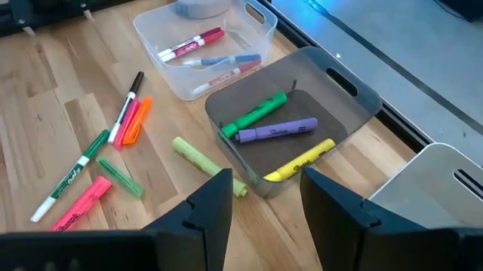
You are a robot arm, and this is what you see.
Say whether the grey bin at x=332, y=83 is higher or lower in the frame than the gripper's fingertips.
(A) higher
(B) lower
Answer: A
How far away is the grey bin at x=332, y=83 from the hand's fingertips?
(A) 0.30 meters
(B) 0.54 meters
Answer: A
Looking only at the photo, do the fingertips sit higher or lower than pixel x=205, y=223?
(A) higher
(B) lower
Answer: A
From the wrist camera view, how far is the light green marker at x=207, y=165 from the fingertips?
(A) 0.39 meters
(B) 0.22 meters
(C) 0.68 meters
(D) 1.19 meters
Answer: B
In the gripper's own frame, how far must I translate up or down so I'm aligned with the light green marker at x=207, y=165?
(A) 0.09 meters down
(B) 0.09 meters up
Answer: A
